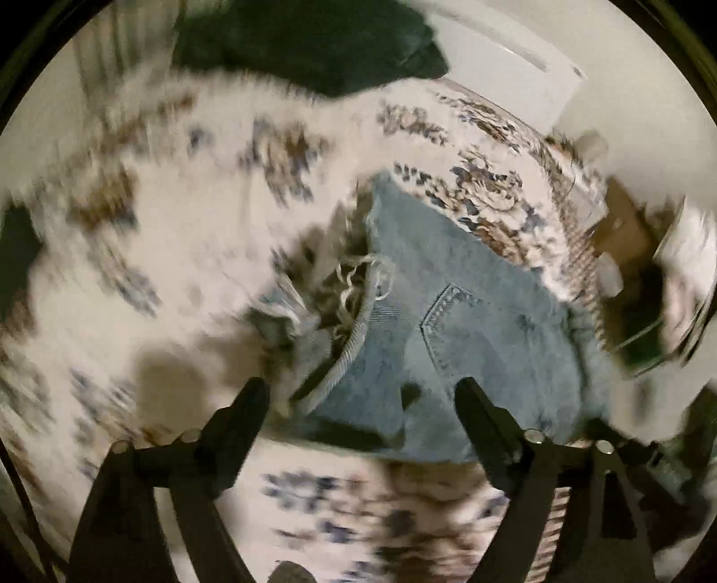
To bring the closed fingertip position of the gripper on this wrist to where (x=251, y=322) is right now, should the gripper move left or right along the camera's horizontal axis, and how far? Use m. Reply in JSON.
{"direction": "left", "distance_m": 0.156}

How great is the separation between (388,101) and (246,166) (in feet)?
1.843

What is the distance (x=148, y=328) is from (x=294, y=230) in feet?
0.953

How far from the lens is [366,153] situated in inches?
22.40

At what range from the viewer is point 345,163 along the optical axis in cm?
53.6

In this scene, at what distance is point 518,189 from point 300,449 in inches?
33.66

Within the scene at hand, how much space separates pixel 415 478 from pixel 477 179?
0.707m

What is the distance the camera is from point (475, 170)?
2.158 feet

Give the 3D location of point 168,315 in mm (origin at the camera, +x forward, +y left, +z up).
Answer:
(339, 290, -17)

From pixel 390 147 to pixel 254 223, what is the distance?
397 millimetres

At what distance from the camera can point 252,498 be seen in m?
0.279

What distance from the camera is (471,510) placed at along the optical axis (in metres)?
0.327

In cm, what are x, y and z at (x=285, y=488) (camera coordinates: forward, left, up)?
(29.7, 10.1, -24.7)

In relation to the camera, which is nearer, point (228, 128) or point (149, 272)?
point (149, 272)

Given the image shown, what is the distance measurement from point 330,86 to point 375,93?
0.727ft

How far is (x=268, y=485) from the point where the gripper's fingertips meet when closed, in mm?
291

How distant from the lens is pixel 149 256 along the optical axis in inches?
14.18

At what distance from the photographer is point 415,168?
1.934 ft

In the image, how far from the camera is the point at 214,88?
56.9 cm

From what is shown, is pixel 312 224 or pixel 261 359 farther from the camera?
pixel 312 224

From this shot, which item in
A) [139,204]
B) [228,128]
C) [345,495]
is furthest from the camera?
[228,128]

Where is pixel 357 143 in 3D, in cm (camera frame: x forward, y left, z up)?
(57.8, 0.8, 38.4)

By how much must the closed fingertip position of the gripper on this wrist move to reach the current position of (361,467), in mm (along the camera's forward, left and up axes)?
(199, -1, -192)

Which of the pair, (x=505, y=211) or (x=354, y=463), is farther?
(x=505, y=211)

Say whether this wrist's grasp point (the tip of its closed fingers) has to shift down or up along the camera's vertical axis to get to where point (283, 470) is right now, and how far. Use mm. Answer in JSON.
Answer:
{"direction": "down", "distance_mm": 187}

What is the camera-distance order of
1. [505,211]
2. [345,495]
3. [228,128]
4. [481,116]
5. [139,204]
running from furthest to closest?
[481,116]
[505,211]
[228,128]
[139,204]
[345,495]

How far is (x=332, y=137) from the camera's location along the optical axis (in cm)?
56.5
